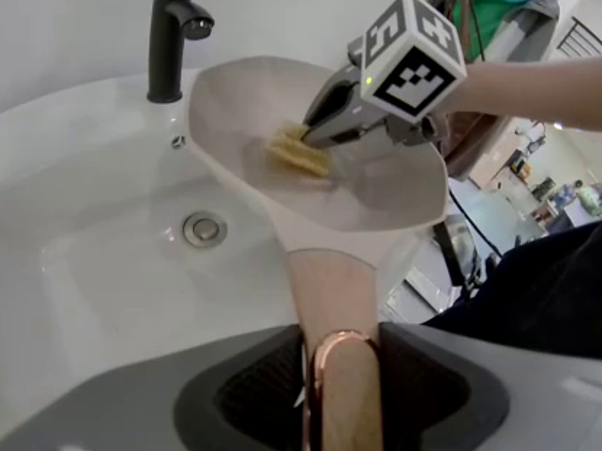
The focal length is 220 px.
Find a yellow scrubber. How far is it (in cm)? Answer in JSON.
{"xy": [289, 147], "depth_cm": 26.2}
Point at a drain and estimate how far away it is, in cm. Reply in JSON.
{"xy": [205, 229], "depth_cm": 29.0}
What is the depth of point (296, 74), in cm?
29.8
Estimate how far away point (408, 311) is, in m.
0.842
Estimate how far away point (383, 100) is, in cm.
16.4
